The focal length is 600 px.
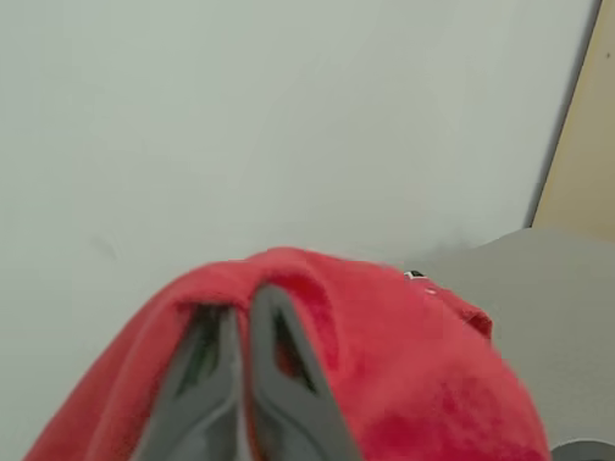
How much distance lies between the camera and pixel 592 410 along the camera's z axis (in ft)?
1.998

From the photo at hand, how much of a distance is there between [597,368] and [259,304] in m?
0.699

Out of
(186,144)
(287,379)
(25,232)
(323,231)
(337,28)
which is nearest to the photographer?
(287,379)

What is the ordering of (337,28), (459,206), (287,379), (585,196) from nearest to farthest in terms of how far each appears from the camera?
(287,379) → (337,28) → (459,206) → (585,196)

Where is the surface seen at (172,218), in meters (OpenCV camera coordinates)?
(-0.159, -0.014, 0.693)

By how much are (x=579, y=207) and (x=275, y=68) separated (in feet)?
3.530

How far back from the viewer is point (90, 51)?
549mm

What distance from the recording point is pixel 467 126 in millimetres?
1224

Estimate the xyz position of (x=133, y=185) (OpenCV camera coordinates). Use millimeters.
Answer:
(-188, -49, 634)

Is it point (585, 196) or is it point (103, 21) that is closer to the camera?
point (103, 21)

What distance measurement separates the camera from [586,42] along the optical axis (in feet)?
5.249

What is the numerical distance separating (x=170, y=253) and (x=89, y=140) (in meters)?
0.184

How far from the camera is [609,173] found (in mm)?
1508

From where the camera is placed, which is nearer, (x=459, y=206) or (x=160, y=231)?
(x=160, y=231)

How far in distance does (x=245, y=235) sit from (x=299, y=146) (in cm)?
14.6

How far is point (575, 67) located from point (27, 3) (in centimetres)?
144.8

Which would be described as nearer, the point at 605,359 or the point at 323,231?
the point at 605,359

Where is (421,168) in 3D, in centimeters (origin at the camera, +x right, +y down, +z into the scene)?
(20.5, -11.1, 113.0)

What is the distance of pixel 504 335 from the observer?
743 mm

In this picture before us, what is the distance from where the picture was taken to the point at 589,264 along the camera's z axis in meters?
1.119

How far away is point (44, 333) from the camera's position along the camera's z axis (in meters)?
0.593

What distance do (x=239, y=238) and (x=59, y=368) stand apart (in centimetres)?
29.1

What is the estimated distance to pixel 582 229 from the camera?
5.156ft
